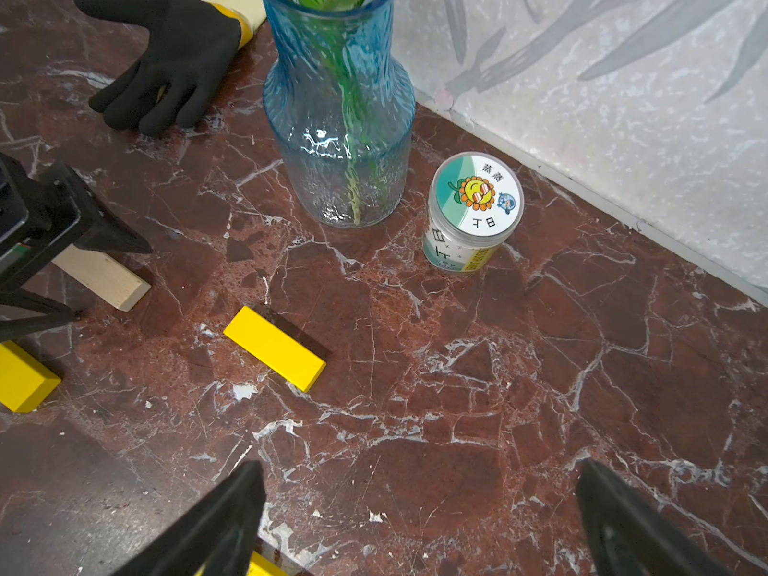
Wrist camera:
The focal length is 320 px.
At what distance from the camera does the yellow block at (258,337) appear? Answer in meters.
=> 0.296
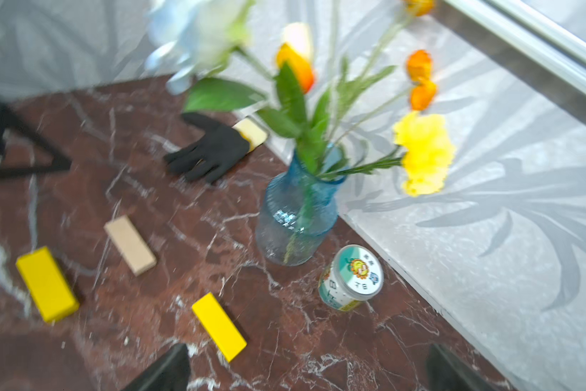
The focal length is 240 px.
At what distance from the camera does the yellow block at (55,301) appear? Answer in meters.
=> 0.299
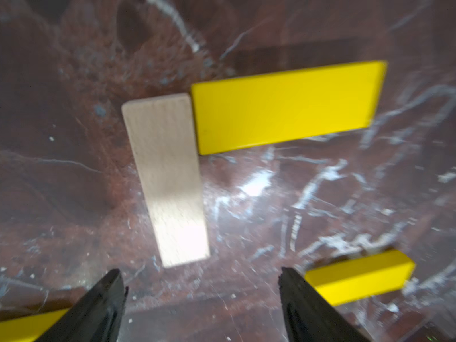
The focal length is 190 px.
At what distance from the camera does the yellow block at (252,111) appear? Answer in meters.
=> 0.087
